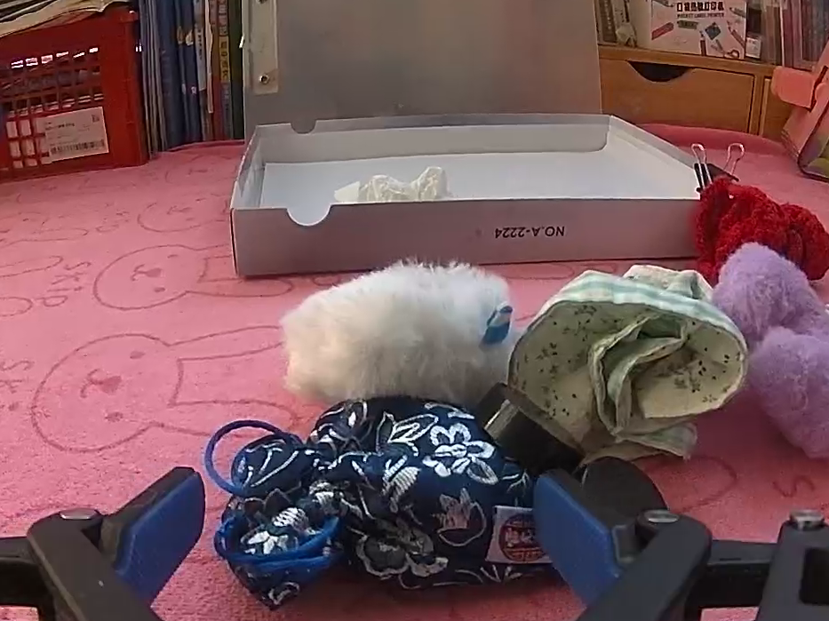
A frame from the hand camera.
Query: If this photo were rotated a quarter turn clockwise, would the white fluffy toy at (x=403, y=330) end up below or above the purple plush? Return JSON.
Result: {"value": "above"}
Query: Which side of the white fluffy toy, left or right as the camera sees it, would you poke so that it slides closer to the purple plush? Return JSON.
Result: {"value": "left"}
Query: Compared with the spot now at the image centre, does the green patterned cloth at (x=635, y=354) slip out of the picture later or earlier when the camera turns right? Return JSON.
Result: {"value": "later"}
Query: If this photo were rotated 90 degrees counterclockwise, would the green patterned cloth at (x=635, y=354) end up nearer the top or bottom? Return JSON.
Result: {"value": "top"}
